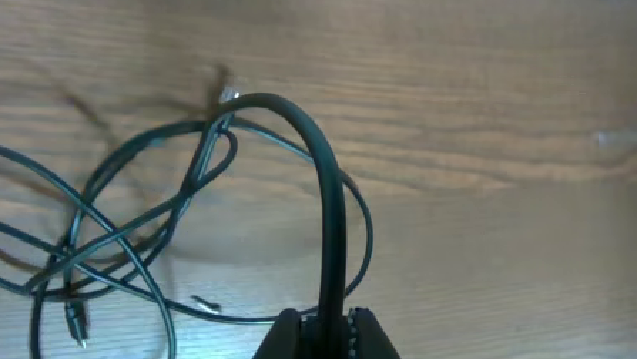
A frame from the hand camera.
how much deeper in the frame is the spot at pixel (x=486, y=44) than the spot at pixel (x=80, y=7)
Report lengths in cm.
About 10.8 centimeters

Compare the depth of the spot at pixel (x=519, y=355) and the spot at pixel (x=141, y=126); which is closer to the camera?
The spot at pixel (x=141, y=126)

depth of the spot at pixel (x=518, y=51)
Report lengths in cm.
About 43.1 centimeters

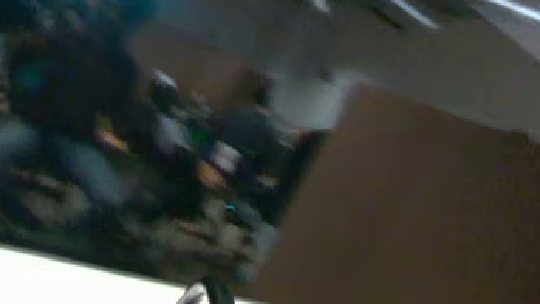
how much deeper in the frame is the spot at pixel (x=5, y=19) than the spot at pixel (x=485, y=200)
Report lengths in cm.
About 89.5 centimeters

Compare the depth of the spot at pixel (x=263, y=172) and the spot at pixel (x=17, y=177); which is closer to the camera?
The spot at pixel (x=17, y=177)

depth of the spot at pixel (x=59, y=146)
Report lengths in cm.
About 184.6 centimeters

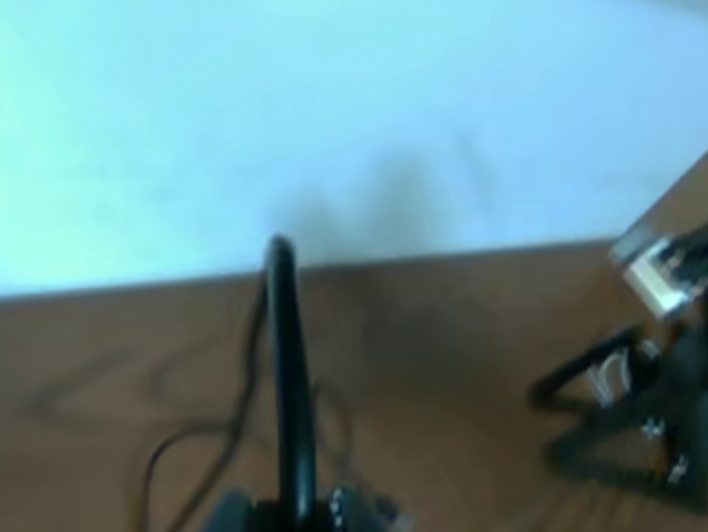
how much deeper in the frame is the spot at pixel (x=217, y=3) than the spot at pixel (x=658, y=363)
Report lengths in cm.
About 6.7 centimeters

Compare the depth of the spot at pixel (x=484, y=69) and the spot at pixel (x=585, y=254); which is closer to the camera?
The spot at pixel (x=484, y=69)

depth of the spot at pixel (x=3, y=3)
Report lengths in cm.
About 37.5 centimeters

